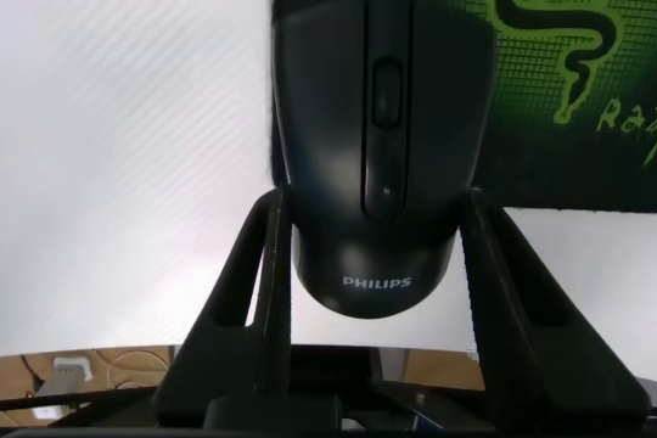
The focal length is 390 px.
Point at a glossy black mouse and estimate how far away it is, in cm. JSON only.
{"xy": [374, 122], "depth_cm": 9.7}
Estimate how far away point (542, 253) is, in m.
0.264
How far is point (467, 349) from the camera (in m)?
0.301
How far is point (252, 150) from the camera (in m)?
0.212
